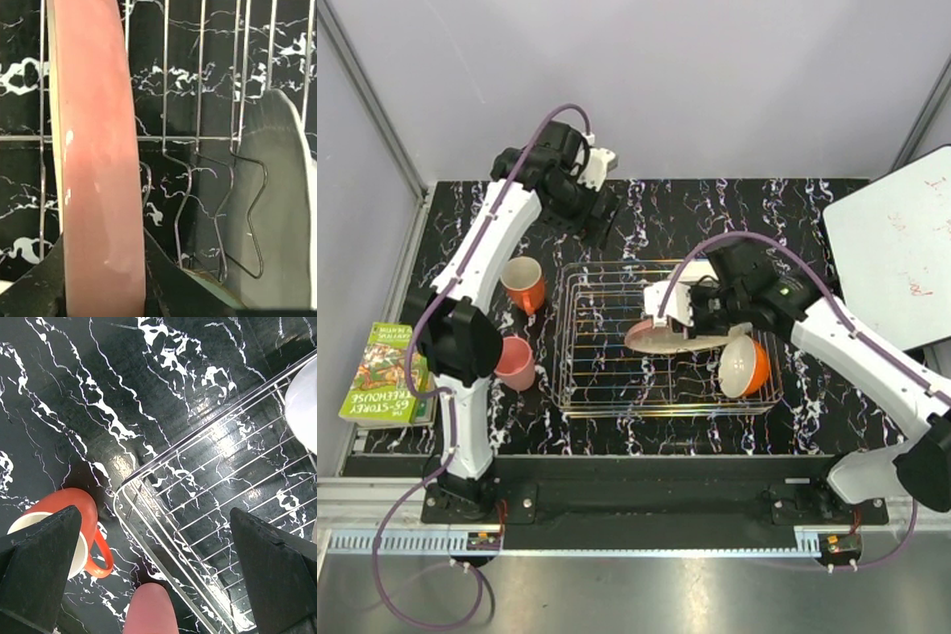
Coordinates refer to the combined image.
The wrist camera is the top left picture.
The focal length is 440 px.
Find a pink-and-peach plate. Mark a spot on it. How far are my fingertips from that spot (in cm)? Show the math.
Where the fingertips would meet: at (110, 233), depth ~ 14.9 cm
Pink-and-peach plate: at (89, 127), depth ~ 8.4 cm
Forward = object depth - fingertip depth = 8.4 - 14.9 = -6.5 cm
Right of the fingertips ~ -0.3 cm
Down from the fingertips ~ -2.9 cm
Distance = sqrt(forward**2 + right**2 + down**2) = sqrt((-6.5)**2 + (-0.3)**2 + (-2.9)**2) = 7.1 cm
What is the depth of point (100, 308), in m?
0.080
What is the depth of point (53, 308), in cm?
7.8
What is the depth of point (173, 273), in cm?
9.8
